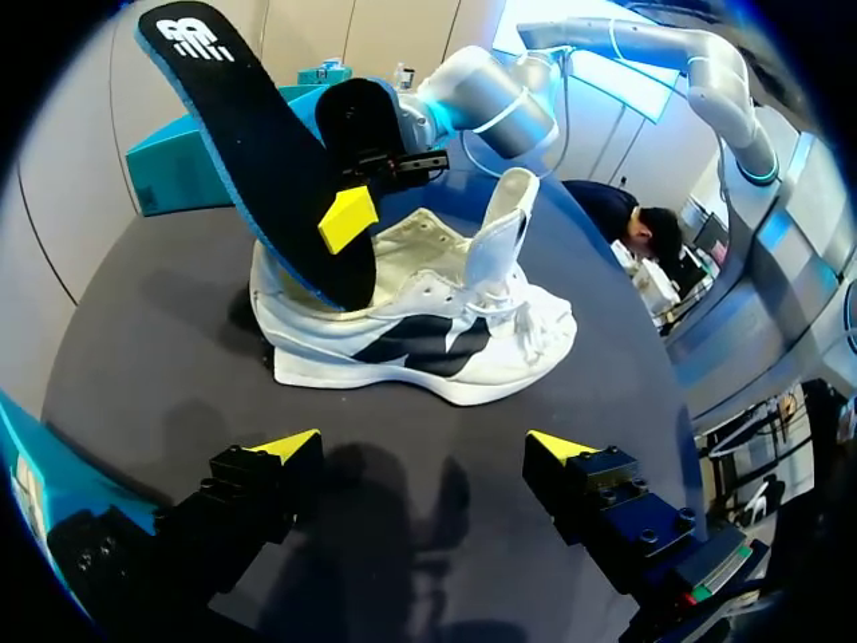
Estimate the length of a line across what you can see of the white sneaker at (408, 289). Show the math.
Actual size ≈ 13.5 cm
Opposite edges: (391, 228), (439, 394)
Apparent size = √((439 - 391)² + (394 - 228)²) = 173 px
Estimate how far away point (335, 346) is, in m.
0.18
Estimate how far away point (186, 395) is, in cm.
18.1
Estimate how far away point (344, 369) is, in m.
0.21
